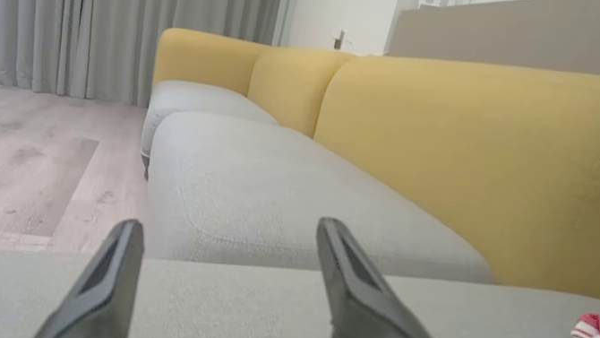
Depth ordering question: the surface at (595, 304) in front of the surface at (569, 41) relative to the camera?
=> Yes
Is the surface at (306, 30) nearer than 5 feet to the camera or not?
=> No
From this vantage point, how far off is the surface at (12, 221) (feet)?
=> Roughly 3.8 feet
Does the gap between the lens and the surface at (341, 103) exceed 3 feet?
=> Yes
